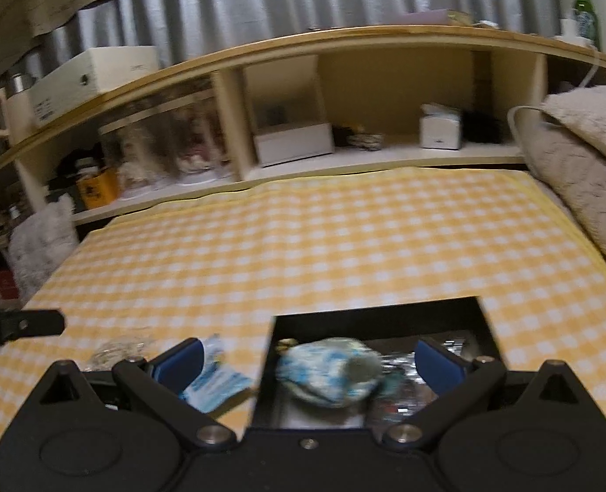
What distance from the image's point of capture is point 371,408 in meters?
0.25

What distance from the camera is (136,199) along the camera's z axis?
2.471 ft

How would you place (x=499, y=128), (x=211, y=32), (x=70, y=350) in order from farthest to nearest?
(x=211, y=32), (x=499, y=128), (x=70, y=350)

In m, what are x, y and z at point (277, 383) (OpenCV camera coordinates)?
(-0.023, 0.124, 0.275)

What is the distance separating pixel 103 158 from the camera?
806 millimetres

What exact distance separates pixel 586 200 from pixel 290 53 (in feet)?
1.93

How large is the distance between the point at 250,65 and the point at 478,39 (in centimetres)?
47.4

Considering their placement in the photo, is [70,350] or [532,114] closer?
[70,350]

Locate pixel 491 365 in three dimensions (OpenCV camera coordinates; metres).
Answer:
(0.053, 0.033, 0.076)

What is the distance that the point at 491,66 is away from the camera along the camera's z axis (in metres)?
0.70

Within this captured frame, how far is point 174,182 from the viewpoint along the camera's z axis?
0.79 m

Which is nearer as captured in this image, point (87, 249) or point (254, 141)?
point (87, 249)

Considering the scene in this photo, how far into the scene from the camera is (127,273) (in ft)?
1.66

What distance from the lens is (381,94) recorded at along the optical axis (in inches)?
30.78

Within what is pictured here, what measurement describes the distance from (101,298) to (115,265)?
0.09 meters

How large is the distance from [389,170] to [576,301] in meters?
0.44

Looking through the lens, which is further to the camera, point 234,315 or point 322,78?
point 322,78

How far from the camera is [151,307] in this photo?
16.81 inches

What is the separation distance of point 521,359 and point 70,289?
2.255ft

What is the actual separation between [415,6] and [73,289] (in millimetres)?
1071

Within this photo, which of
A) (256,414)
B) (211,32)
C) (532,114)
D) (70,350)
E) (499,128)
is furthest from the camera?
(211,32)

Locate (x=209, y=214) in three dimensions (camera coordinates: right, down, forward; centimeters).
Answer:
(-18.6, -6.4, 62.9)

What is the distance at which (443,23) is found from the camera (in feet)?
1.60
